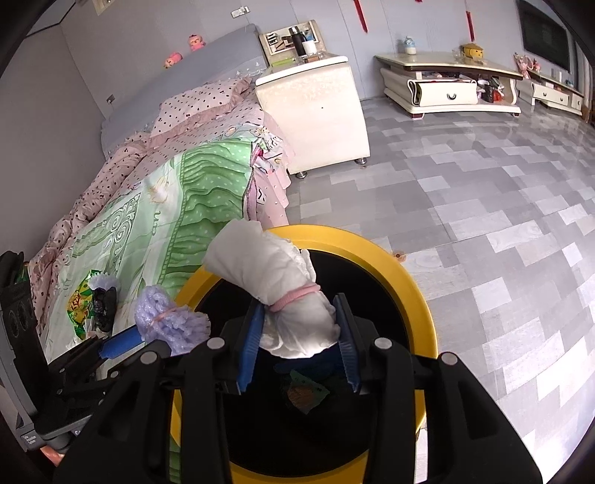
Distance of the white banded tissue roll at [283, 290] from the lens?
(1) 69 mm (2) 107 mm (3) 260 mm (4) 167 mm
2
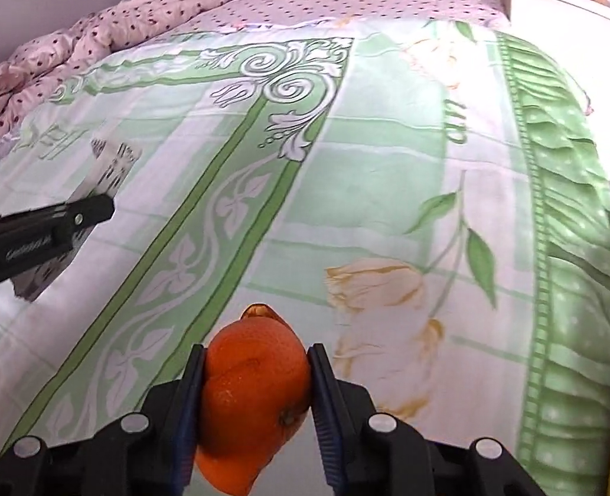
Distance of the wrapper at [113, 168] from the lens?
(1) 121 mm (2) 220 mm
2
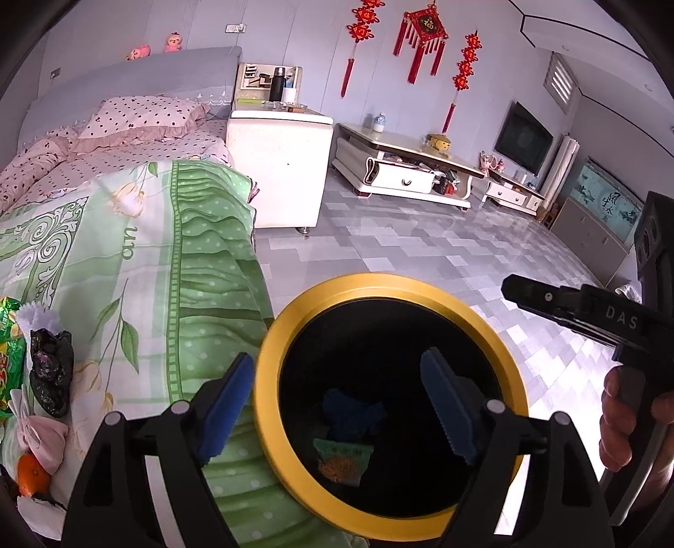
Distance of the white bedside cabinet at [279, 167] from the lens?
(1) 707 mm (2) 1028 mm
2
